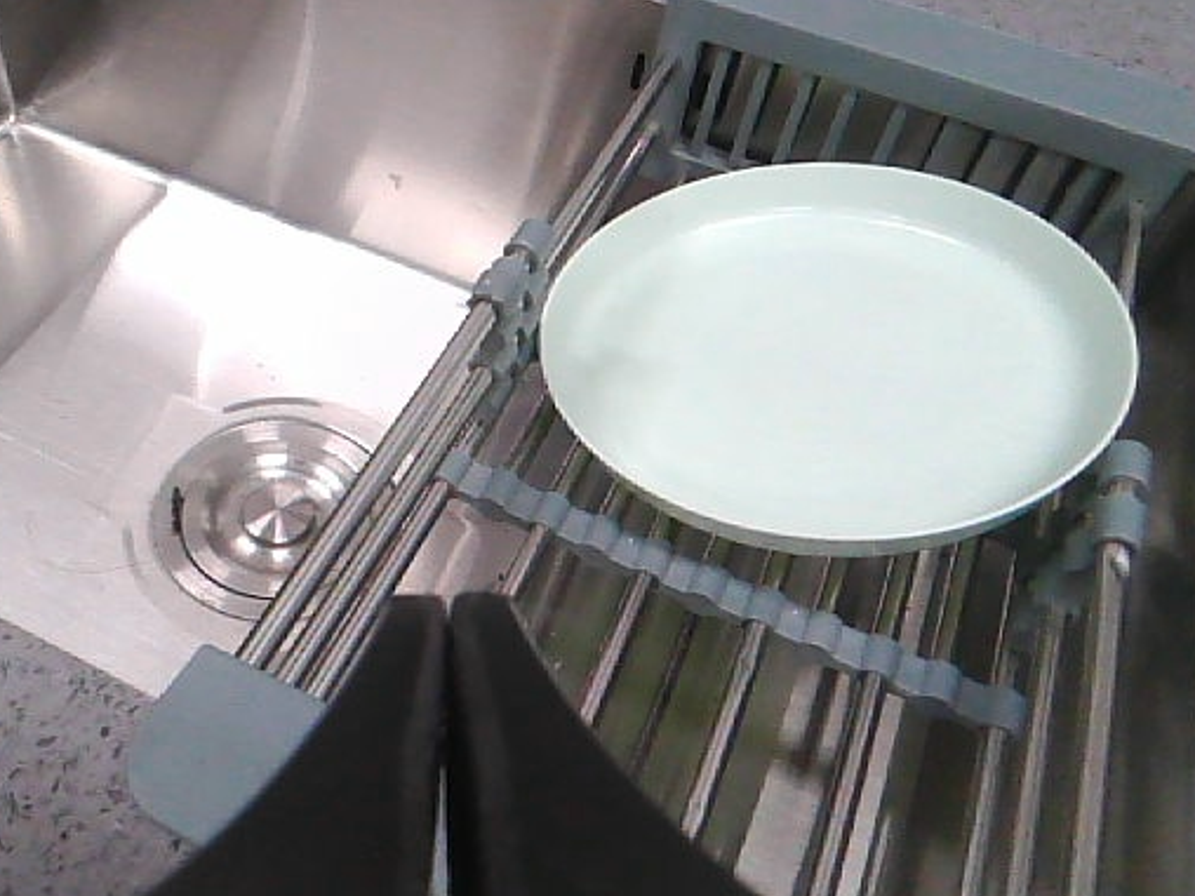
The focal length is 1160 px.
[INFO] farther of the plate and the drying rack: The drying rack.
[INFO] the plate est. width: 0.18 m.
